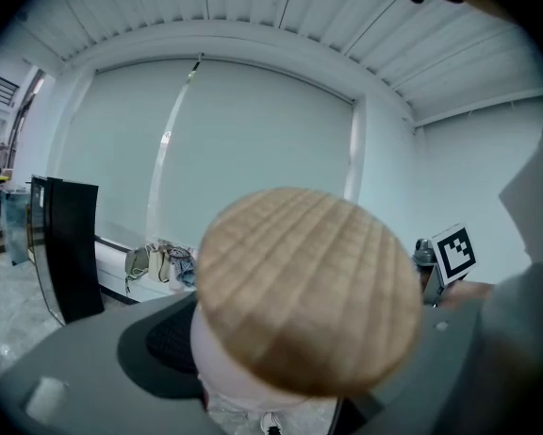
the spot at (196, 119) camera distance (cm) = 101.2
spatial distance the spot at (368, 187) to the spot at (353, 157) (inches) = 14.5
